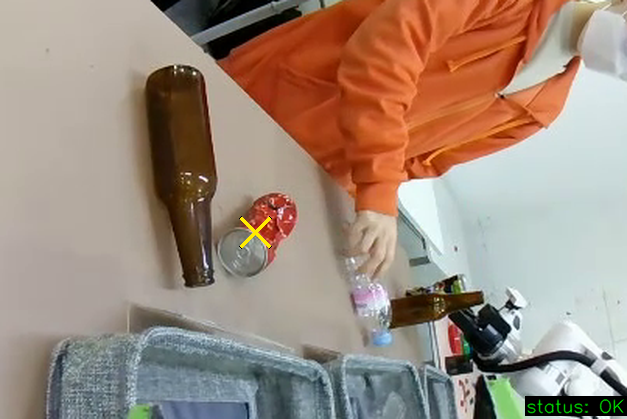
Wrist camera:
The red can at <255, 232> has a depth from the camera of 53.5 cm.
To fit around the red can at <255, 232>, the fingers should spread 4.8 cm.
